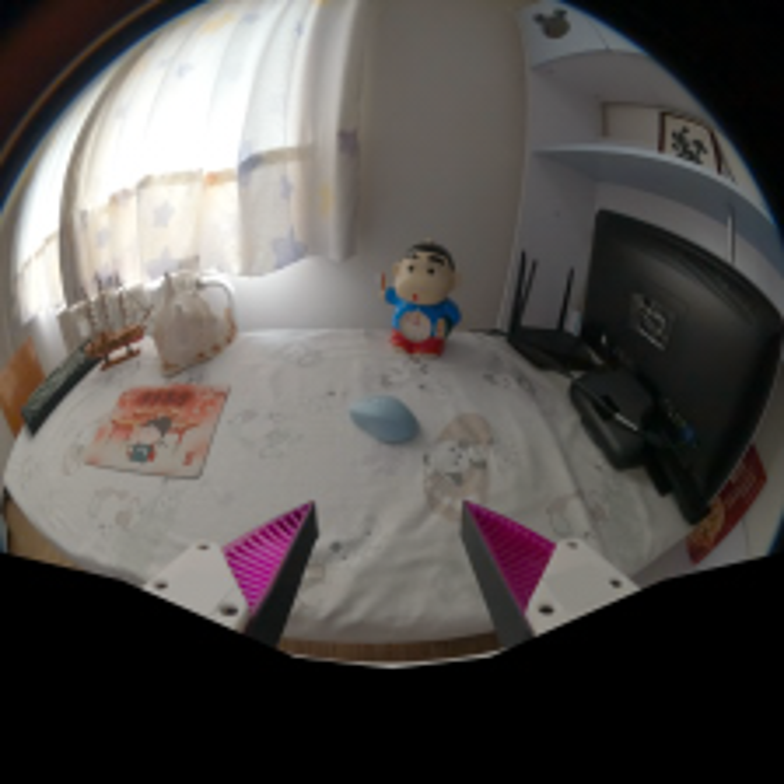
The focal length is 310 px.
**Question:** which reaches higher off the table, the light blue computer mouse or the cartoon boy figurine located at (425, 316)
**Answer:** The cartoon boy figurine

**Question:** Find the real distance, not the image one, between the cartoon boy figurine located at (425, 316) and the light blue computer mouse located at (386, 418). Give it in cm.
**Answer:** 23.6 cm

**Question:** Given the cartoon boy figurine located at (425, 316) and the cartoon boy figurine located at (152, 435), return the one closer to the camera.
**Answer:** The cartoon boy figurine located at (152, 435)

